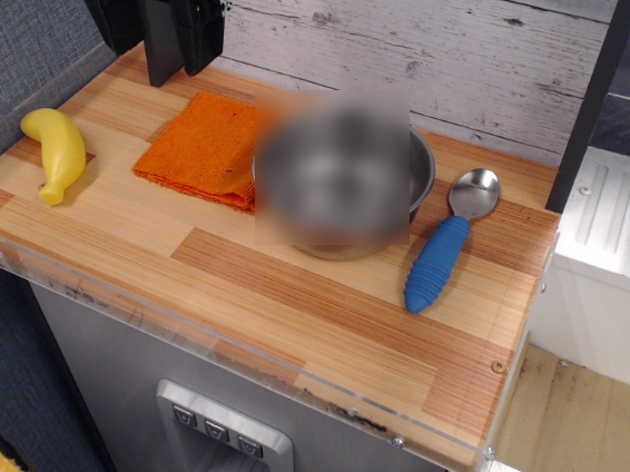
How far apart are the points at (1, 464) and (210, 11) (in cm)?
22.9
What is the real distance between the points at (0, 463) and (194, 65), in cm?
21.5
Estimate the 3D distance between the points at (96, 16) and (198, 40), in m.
0.07
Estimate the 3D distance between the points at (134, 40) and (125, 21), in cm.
1.4
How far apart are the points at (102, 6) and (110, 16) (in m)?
0.008
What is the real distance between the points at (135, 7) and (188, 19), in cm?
7.1
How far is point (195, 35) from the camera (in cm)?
35.5
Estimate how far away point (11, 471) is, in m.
0.25
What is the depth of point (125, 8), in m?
0.40
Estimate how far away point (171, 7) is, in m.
0.35
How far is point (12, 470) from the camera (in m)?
0.25
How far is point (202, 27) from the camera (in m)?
0.35
